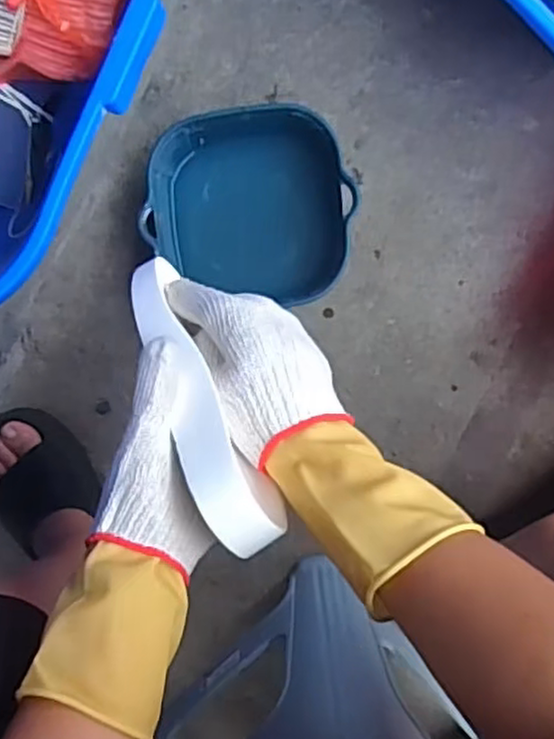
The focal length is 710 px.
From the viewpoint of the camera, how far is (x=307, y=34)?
76.1 centimetres

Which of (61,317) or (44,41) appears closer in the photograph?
(44,41)

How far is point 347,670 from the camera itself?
1.878ft

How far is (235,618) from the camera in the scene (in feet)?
2.534

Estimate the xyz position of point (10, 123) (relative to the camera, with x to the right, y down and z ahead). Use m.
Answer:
(-0.222, -0.200, 0.590)

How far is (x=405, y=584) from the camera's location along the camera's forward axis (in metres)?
0.380

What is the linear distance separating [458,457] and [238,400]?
388 mm

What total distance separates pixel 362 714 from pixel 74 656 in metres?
0.266

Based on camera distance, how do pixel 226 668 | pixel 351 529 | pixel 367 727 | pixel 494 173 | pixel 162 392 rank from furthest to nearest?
pixel 494 173 > pixel 226 668 > pixel 367 727 > pixel 162 392 > pixel 351 529

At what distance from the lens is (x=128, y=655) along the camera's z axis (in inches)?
14.75

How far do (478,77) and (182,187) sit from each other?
314mm

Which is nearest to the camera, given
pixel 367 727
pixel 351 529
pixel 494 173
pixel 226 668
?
pixel 351 529

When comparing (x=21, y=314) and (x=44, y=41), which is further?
(x=21, y=314)

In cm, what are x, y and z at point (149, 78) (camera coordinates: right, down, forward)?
(-13.5, -29.9, 76.2)

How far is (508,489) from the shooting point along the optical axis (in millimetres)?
773

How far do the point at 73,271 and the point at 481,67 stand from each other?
1.519ft

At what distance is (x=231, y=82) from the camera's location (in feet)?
2.513

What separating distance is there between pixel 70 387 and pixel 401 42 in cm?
49.4

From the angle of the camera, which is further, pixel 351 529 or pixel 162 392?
pixel 162 392

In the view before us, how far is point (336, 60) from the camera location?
0.763m

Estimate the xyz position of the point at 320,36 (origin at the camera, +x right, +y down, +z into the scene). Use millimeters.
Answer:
(40, -334, 761)

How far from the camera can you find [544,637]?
32.2 cm

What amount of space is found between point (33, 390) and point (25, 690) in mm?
463
